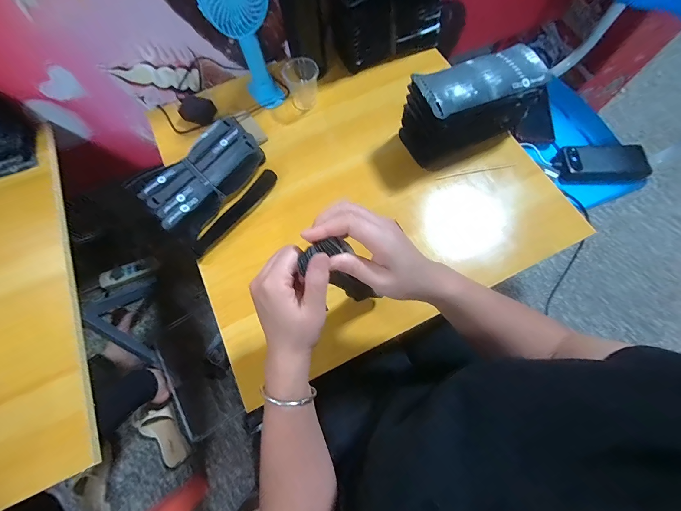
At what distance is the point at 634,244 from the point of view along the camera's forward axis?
1.210 metres

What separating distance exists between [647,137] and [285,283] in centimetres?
227.9

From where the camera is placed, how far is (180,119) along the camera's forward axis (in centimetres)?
58.5

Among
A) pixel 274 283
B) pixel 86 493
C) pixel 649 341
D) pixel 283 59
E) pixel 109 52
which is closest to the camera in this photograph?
pixel 274 283

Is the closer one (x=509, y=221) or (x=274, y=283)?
(x=274, y=283)

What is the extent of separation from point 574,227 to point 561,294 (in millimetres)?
687

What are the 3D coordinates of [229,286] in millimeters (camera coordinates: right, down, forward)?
(-175, 48, 450)

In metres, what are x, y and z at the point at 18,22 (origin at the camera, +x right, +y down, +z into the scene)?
(-0.515, -0.373, 0.458)

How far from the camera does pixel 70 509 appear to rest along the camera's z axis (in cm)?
81.6

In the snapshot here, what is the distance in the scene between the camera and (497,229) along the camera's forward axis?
2.045 feet

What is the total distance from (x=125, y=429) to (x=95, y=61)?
3.059 feet

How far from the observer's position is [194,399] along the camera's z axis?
0.862 m

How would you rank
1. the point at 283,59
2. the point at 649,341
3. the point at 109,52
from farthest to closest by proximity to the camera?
the point at 649,341
the point at 283,59
the point at 109,52

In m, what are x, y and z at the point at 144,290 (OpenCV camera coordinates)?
(-0.674, 0.122, 0.985)

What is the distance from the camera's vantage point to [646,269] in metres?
1.192

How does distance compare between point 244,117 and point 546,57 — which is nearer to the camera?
point 244,117

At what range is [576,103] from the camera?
2.281 feet

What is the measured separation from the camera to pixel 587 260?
1114 millimetres

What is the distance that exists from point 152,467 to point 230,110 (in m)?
1.011

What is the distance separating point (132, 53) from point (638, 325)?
5.822 feet

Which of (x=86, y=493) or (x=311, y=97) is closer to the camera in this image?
(x=311, y=97)

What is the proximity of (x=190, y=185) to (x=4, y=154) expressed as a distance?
36.7 cm

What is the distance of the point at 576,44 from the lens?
98.9 cm
